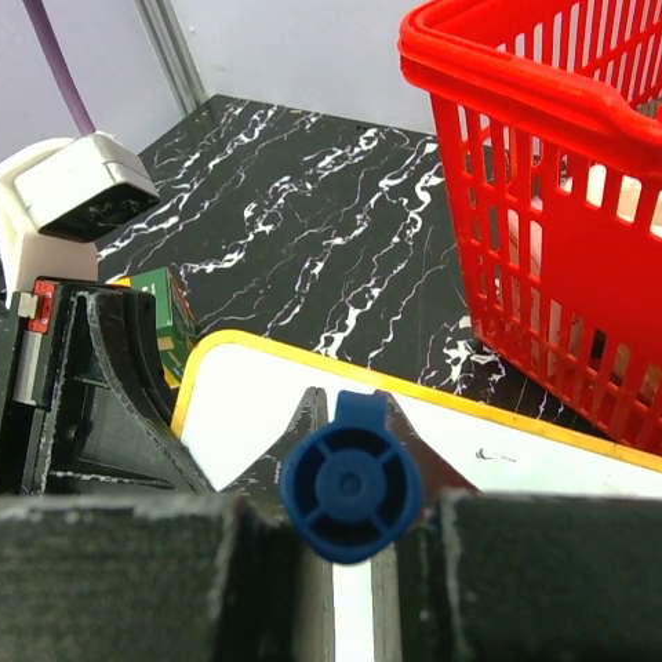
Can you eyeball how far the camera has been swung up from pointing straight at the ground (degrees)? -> about 41 degrees
